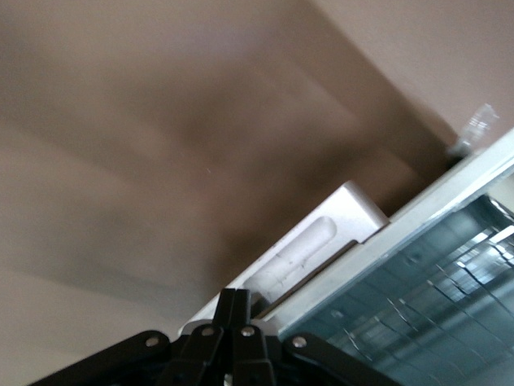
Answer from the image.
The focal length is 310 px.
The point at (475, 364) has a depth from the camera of 308 mm.
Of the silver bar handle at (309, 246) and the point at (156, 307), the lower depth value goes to the silver bar handle at (309, 246).
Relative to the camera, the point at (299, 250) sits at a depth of 213 mm.
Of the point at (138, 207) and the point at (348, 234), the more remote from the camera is the point at (138, 207).
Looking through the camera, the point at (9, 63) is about 182 mm away.
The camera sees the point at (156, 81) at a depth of 202 mm.
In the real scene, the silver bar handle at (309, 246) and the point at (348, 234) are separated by 27 mm, point to point.
